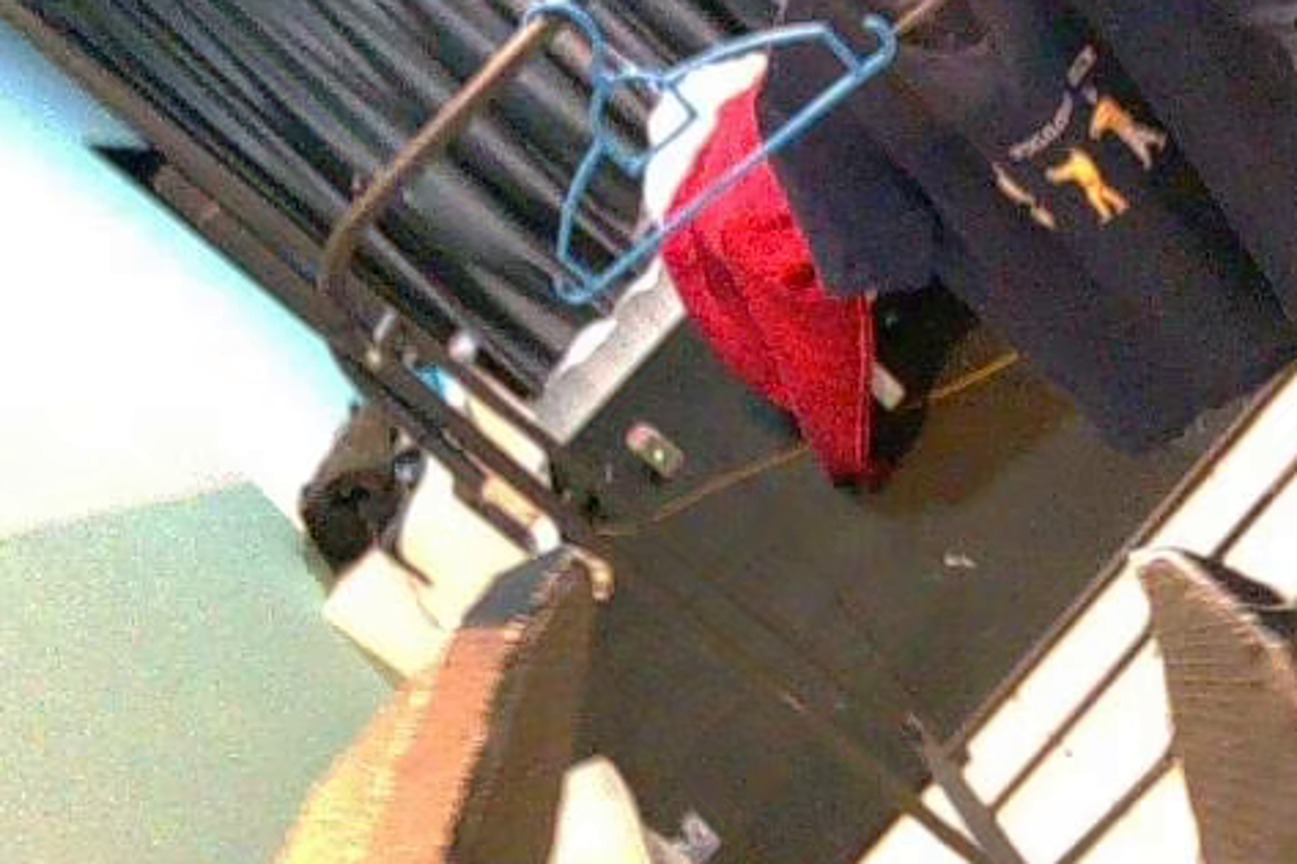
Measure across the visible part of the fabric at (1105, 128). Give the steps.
Real size ≈ 34.4 cm
Opposite edges: (811, 243), (1289, 57)
Size in the image = √((1289 − 811)² + (243 − 57)²) = 513 px
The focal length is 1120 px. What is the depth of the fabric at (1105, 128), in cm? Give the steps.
Depth = focal length × real size / size in the image = 1120 × 34.4 / 513 = 75.1 cm
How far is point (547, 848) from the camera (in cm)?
9.2
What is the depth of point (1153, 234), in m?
0.77
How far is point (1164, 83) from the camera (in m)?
0.70
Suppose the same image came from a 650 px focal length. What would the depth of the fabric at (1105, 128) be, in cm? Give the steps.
Depth = focal length × real size / size in the image = 650 × 34.4 / 513 = 43.6 cm
